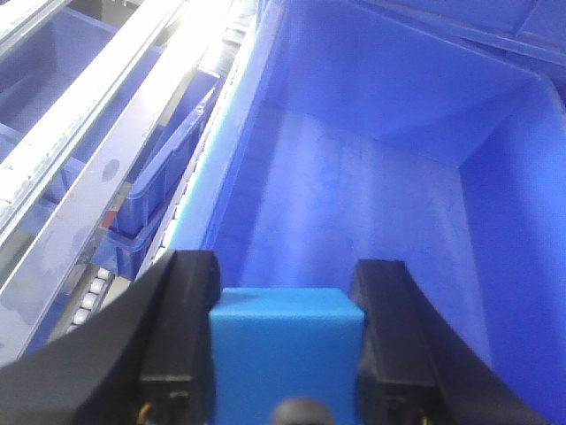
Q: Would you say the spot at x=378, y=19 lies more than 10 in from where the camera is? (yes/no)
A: yes
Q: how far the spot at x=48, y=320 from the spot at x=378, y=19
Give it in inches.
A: 17.6 in
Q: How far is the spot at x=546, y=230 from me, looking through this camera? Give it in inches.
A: 16.9 in
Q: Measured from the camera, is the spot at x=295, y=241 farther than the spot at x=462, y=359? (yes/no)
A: yes
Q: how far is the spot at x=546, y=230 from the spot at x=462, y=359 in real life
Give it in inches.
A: 16.6 in
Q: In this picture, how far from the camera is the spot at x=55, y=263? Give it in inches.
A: 14.6 in
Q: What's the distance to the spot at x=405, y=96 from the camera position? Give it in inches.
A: 22.0 in
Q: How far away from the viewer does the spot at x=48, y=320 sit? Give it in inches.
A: 13.8 in
